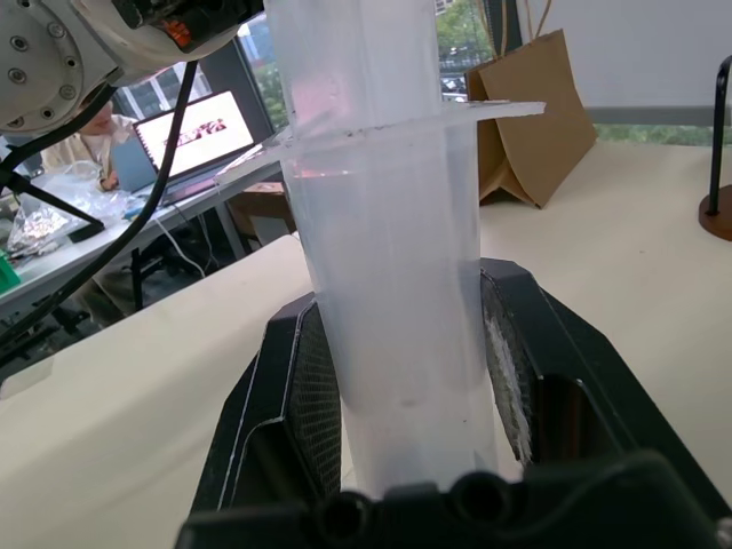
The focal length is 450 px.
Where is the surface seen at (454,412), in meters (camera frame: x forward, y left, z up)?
(0.090, -0.019, -0.027)

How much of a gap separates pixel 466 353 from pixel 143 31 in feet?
0.580

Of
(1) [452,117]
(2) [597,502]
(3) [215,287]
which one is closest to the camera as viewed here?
(2) [597,502]

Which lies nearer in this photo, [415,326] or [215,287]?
[415,326]

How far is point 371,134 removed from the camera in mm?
73

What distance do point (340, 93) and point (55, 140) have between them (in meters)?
0.181

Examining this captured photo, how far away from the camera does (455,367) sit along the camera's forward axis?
3.41 inches

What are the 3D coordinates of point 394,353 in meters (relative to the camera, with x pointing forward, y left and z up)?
(0.084, -0.006, -0.015)

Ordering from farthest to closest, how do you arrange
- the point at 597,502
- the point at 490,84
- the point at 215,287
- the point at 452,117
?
the point at 215,287 > the point at 490,84 > the point at 452,117 > the point at 597,502

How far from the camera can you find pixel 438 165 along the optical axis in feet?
0.250

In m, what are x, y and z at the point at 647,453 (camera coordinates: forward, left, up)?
(0.057, -0.036, -0.023)

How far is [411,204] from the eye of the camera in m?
0.077

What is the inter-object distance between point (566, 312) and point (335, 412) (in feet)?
0.146

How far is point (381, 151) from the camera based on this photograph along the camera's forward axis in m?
0.074

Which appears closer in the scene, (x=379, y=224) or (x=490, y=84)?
(x=379, y=224)

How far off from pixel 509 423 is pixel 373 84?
2.38 inches

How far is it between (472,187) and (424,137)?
14 millimetres

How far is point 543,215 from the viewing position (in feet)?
1.554

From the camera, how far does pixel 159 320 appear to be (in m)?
0.511

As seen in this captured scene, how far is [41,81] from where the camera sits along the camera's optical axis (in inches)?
6.98

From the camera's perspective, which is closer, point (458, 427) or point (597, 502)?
point (597, 502)

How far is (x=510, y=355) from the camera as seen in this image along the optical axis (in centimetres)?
7.1
